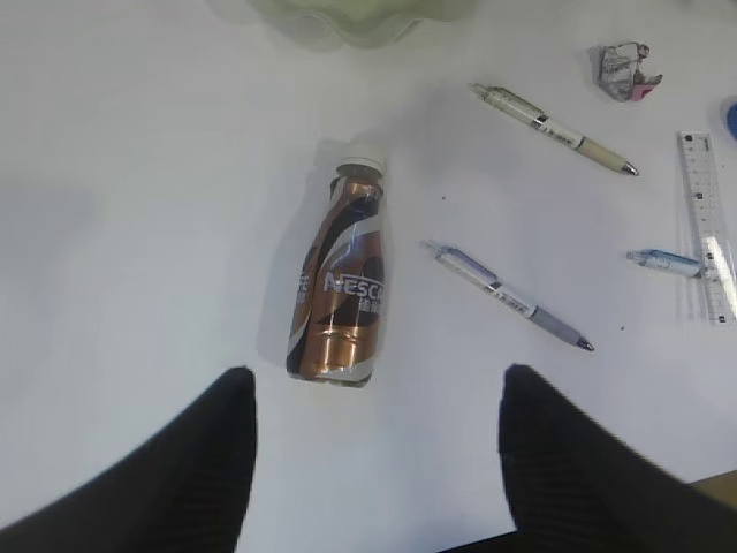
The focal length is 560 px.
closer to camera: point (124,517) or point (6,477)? Point (124,517)
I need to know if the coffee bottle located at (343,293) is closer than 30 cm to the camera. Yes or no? No
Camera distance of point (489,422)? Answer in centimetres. 41.7 cm
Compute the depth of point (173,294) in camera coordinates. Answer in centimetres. 39.5 cm
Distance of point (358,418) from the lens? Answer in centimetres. 40.4 cm
